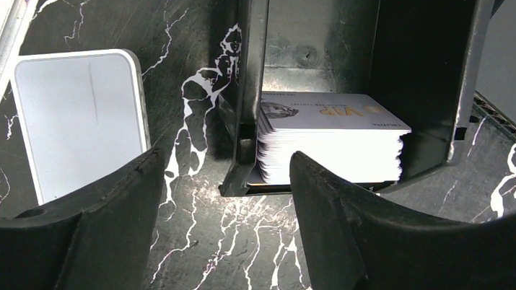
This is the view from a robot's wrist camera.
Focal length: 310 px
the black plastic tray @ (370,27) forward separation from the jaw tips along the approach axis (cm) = 11
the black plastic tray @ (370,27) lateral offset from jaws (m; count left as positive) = -0.10
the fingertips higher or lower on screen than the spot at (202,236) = higher
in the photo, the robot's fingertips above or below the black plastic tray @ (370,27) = below
